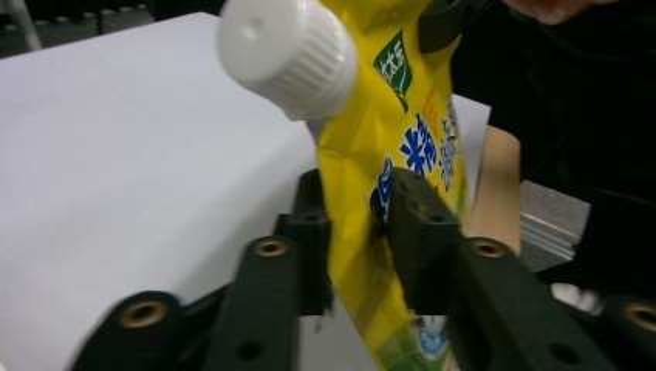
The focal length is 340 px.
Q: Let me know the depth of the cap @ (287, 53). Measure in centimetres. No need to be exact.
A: 7 cm.
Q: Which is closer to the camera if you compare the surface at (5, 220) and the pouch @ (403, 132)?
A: Pretty sure it's the pouch @ (403, 132).
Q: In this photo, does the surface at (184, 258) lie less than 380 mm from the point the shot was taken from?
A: yep
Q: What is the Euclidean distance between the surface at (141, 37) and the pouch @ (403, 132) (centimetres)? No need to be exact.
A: I get 47 cm.
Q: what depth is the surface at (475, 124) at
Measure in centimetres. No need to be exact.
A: 43 cm or so.
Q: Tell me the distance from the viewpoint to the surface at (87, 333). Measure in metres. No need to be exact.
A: The surface at (87, 333) sits about 0.17 m away.
